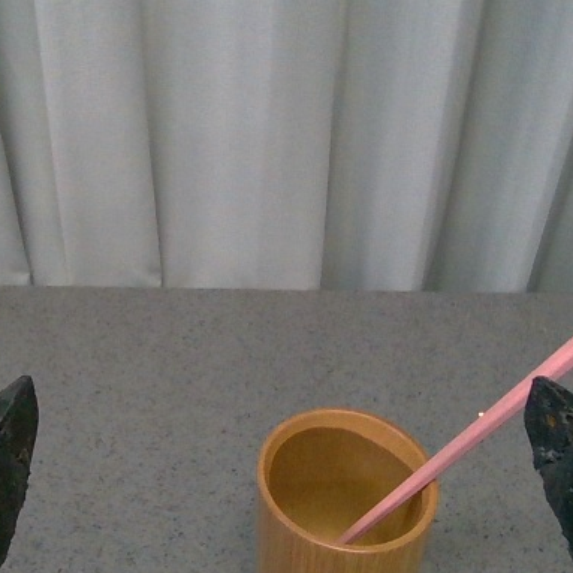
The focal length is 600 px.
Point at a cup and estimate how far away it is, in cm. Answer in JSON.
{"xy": [331, 461], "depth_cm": 31.9}
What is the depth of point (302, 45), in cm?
51.2
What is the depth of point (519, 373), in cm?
52.1
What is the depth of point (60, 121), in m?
0.530
